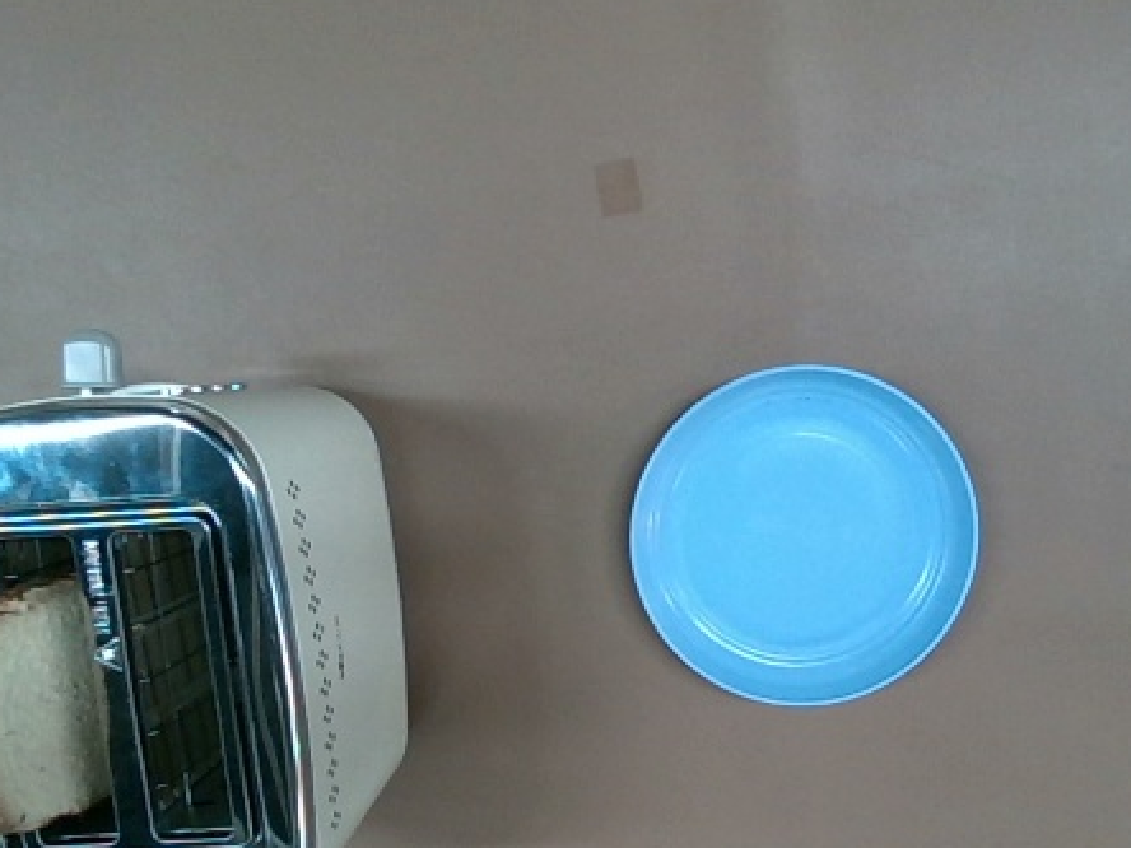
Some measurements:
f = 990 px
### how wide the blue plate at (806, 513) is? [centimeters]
19.9 cm

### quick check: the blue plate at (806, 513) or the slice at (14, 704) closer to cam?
The slice

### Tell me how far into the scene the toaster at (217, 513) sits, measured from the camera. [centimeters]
40.7 cm

